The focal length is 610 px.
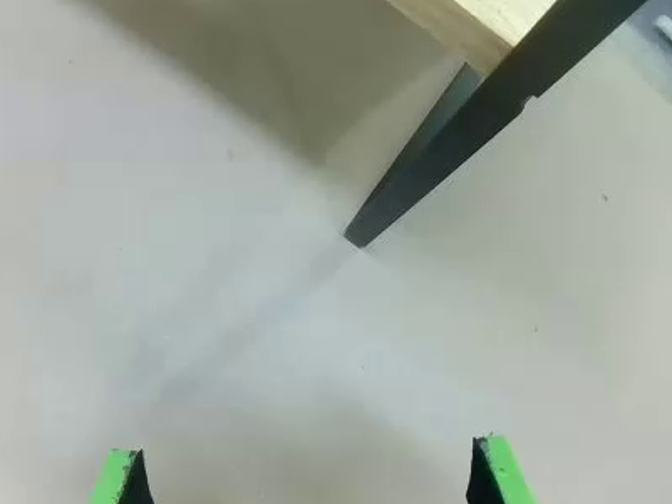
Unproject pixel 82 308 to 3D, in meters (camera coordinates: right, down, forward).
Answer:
(-0.108, 0.024, 0.245)

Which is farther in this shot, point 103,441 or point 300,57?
point 300,57

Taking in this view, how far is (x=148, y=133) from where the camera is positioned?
0.26 meters

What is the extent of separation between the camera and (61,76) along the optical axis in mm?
267

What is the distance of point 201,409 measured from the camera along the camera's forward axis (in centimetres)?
24.1

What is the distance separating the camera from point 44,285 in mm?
245

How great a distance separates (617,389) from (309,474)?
145 millimetres

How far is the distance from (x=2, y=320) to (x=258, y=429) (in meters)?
0.12

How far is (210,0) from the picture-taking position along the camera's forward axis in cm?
28.2

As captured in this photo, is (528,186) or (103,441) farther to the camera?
(528,186)

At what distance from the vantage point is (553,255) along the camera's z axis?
0.27 meters

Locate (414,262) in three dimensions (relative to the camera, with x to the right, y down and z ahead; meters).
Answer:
(0.034, 0.004, 0.262)

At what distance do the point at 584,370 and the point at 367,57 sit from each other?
175mm

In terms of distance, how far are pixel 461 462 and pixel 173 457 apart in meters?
0.12

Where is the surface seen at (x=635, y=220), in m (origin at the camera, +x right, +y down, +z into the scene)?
(0.148, -0.017, 0.277)

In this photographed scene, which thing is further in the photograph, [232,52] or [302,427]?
[232,52]

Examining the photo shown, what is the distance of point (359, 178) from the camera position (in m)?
0.27

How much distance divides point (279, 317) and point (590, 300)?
14.2 cm

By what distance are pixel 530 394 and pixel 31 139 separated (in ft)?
0.84

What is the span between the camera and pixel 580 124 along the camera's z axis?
28.6 cm

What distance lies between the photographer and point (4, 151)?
0.26 metres
